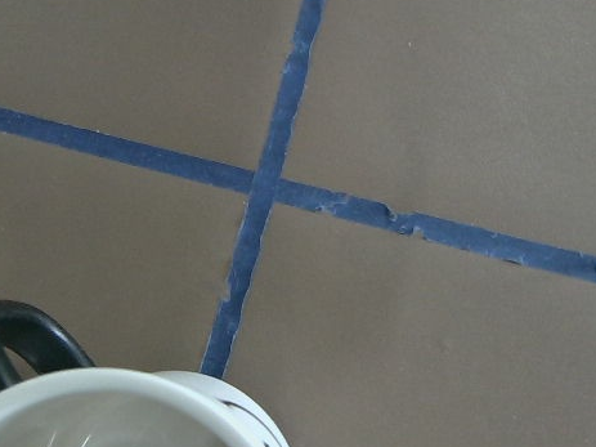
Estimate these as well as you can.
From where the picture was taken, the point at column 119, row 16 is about 24.9 cm away.
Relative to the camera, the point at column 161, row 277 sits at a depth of 22.8 cm.
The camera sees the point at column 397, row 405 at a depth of 22.0 cm.
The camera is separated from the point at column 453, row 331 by 22.5 cm.
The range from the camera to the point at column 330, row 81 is 24.4 cm.
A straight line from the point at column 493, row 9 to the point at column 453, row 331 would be 13.2 cm long.
